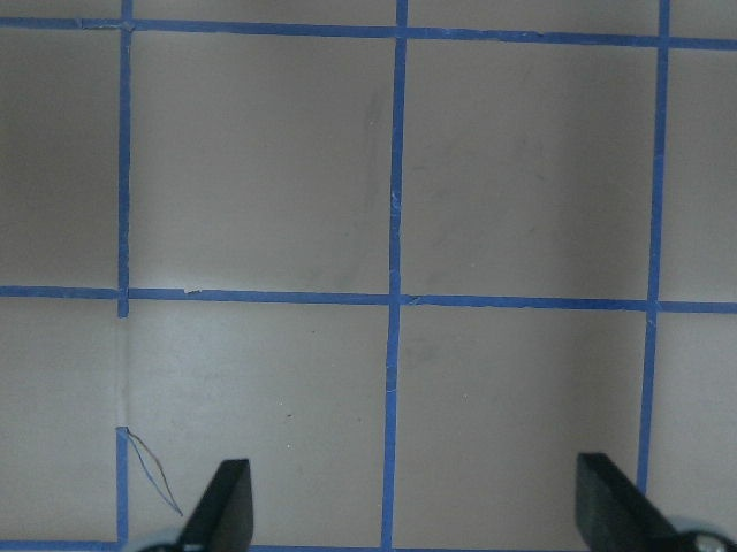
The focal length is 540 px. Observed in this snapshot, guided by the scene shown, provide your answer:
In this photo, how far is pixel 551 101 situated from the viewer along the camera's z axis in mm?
480

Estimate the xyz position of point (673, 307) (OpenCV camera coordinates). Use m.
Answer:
(0.280, 0.027, 0.493)

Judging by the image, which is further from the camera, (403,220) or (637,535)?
(403,220)

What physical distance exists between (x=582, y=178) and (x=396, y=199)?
169mm

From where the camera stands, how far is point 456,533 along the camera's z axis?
1.654 ft

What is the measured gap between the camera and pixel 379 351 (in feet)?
1.615

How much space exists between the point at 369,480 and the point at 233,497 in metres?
0.398

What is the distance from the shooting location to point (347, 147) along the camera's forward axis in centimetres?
48.0

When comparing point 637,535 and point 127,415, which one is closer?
point 637,535

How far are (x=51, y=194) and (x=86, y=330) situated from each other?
12.6cm

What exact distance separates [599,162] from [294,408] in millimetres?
358

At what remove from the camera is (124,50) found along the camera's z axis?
1.545 feet

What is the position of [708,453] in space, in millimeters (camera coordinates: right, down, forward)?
(320, 166, 502)

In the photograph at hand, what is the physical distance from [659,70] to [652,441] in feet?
1.119

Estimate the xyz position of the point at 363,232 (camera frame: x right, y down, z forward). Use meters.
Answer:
(-0.006, -0.041, 0.485)

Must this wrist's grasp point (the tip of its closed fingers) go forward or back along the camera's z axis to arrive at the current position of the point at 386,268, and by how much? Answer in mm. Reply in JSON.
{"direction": "forward", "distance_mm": 327}

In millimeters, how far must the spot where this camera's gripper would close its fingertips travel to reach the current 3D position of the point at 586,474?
50

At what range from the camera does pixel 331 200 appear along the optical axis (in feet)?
1.584

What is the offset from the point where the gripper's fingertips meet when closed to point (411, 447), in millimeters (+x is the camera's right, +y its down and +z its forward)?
(27, 101, 338)

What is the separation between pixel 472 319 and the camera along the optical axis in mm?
492

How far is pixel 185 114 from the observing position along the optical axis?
475 mm

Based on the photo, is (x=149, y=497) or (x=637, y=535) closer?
(x=637, y=535)

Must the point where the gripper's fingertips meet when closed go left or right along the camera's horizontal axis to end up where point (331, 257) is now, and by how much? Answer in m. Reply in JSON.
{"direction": "left", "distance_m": 0.047}

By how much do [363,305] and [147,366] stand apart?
20.5 centimetres

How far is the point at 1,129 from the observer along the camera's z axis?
47.3 cm
